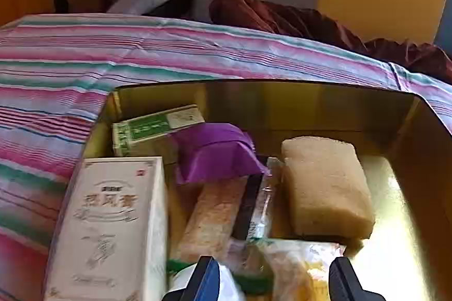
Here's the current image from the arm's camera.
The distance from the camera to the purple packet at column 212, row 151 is 18.9 centimetres.
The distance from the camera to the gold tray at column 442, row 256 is 21.3 centimetres.
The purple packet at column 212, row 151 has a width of 4.7 centimetres.
